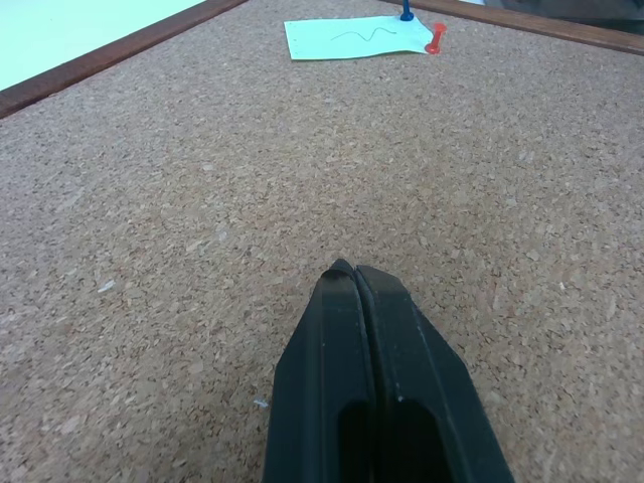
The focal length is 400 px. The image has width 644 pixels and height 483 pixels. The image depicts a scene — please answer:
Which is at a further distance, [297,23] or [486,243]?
[297,23]

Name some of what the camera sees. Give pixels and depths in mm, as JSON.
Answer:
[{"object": "red pin", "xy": [435, 41], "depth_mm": 196}]

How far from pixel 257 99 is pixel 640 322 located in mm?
156

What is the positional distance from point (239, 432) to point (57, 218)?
94mm

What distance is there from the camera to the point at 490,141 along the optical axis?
149 millimetres

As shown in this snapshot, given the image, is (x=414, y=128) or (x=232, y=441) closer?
(x=232, y=441)

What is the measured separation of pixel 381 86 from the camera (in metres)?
0.177

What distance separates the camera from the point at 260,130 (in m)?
0.156

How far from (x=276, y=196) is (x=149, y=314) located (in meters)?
0.054

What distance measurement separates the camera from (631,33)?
0.202m

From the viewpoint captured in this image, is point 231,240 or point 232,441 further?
point 231,240

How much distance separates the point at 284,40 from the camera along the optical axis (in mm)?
210

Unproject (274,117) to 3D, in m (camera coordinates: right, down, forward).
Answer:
(-0.020, -0.052, 0.162)

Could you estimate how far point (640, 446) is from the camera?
0.271 feet

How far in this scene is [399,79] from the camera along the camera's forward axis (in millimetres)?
180

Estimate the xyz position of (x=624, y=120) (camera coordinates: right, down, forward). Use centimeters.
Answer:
(12.2, -5.0, 15.7)

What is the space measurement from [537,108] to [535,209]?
0.063 meters

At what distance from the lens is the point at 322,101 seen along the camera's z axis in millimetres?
169
